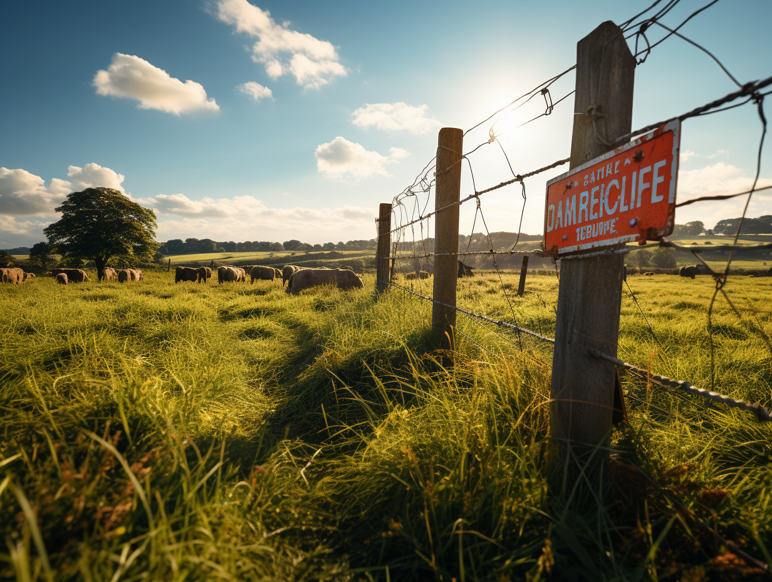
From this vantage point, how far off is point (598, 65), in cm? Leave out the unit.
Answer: 107.5
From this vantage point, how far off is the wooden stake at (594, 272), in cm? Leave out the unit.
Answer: 107.1
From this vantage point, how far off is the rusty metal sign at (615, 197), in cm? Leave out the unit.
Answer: 102.6
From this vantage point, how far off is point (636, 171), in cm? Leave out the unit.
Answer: 99.9
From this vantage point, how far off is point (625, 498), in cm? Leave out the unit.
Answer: 103.2
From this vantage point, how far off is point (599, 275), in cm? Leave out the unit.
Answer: 106.9
